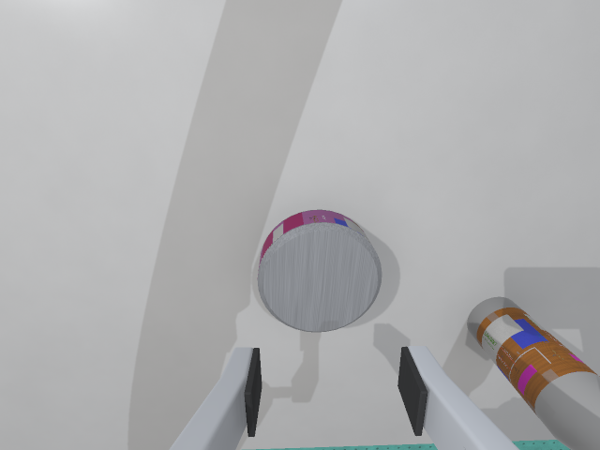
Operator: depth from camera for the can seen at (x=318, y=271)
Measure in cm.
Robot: 21.7
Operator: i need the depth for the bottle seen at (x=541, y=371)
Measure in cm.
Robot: 20.7
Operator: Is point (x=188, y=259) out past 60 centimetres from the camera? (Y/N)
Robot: N
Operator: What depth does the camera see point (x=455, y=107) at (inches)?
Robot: 8.6
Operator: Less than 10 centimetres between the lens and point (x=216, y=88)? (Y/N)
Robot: N
